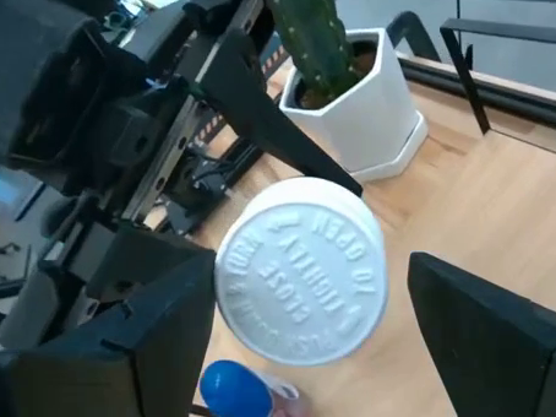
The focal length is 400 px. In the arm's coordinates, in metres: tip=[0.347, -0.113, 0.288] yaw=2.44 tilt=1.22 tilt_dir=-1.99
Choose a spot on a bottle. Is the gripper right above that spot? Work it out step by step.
Bottle: pixel (243, 393)
Going straight down, the gripper lands at: (318, 267)
Gap right in the picture ≈ -0.168 m
Gap up in the picture ≈ 0.042 m (as if seen from straight overhead; perspective puts the point's pixel below the landing spot)
Picture right, in the arm's axes = (cos(yaw), sin(yaw)) = (cos(2.44), sin(2.44)) = (-0.764, 0.645)
Picture up, in the arm's axes = (-sin(yaw), cos(yaw)) = (-0.645, -0.764)
Move = gap right * picture right + gap up * picture up = -0.168 * (-0.764, 0.645) + 0.042 * (-0.645, -0.764) = (0.101, -0.140) m
Goal = tip + move = (0.347, -0.113) + (0.101, -0.140) = (0.448, -0.253) m
Distance to move = sqrt(0.101^2 + (-0.140)^2) = 0.173 m
Lined up (within 0.02 m)? 0.173 >= 0.02, so no
